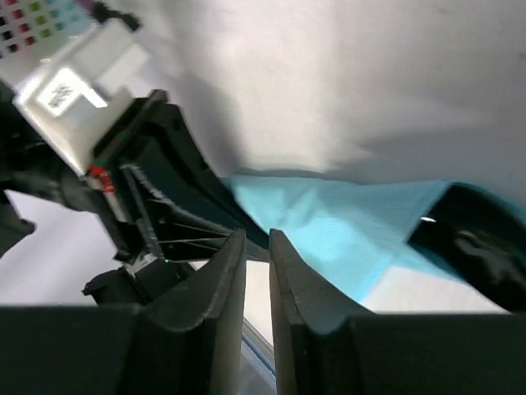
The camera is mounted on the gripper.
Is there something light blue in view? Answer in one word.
Yes
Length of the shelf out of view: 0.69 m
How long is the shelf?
0.69 m
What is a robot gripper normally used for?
It is normally used for grasping and moving objects.
How far do I need to slide sideways to line up with the spot at x=483, y=259? No need to be exact.
The lateral shift required before the jaws line up with the spot at x=483, y=259 is 0.07 m to the right.
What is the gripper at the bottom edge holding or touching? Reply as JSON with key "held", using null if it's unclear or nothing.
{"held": null}
